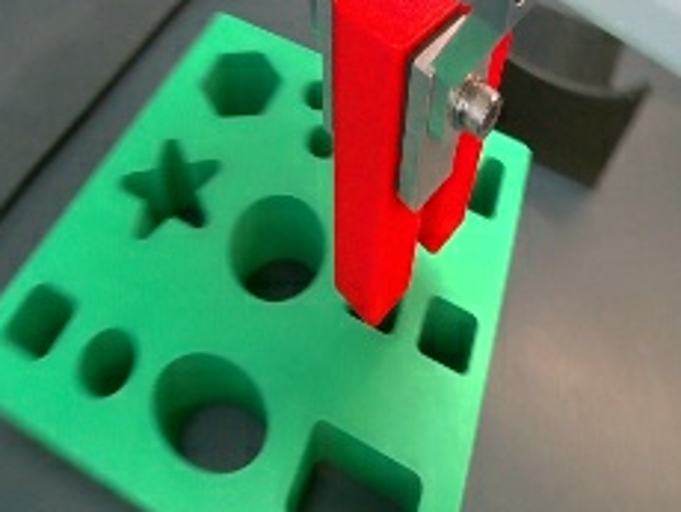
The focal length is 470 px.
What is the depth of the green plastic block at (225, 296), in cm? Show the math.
True size ~ 22.8 cm
Opposite edges: (61, 224), (479, 407)
Size in pixels = sqrt((479 - 61)**2 + (407 - 224)**2) = 456 px
Depth = focal length * true size / size in pixels = 470 * 22.8 / 456 = 23.5 cm
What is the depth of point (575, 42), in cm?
38.9
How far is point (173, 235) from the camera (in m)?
0.249
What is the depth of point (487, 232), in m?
0.266
